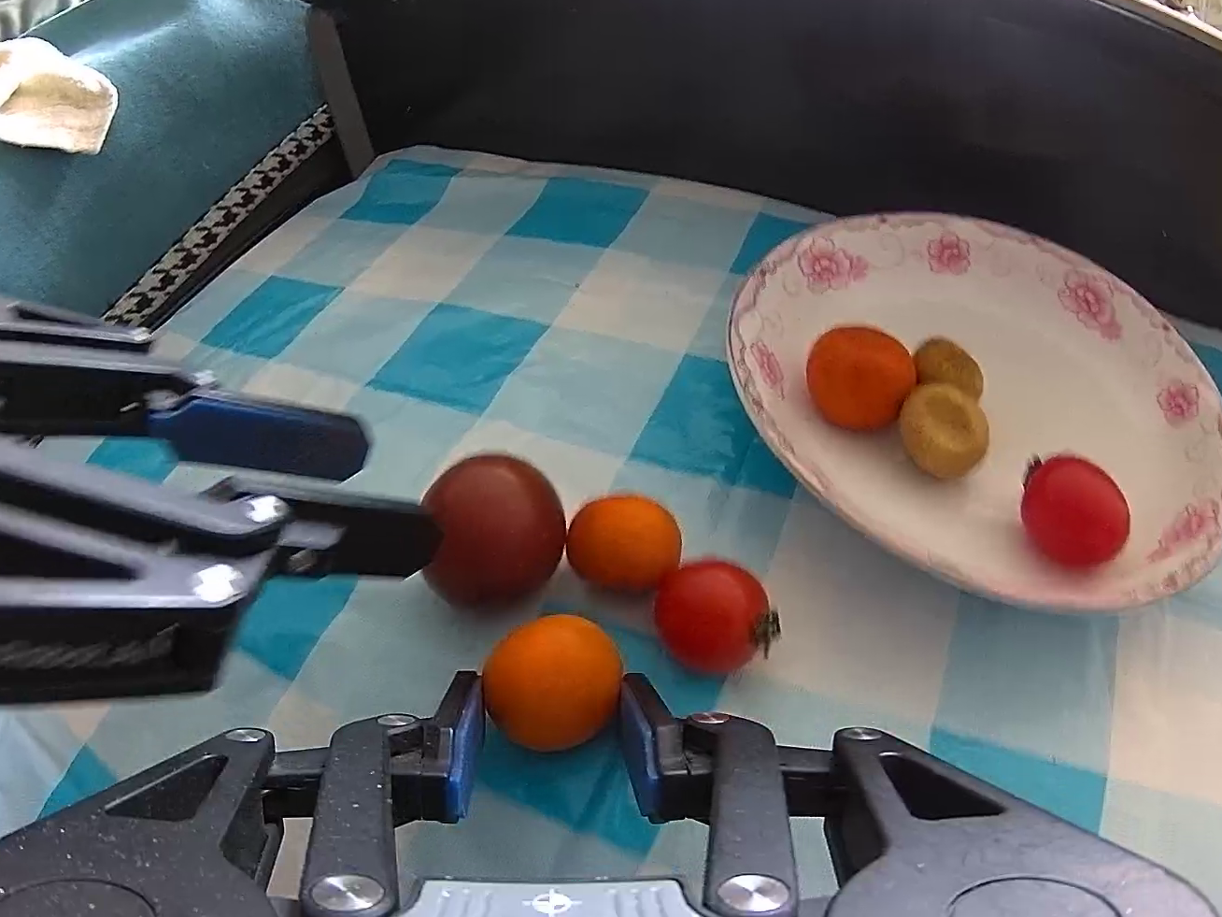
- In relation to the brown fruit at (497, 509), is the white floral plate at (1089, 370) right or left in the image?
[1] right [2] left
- 1
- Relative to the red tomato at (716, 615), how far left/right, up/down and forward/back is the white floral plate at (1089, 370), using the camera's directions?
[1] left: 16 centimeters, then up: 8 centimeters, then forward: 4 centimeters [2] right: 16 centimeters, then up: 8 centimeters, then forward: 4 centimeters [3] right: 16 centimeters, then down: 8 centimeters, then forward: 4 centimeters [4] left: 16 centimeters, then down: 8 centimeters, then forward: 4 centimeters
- 2
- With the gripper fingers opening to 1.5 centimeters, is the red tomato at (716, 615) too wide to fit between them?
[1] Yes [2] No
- 1
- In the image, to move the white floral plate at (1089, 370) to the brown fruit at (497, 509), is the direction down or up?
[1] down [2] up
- 1
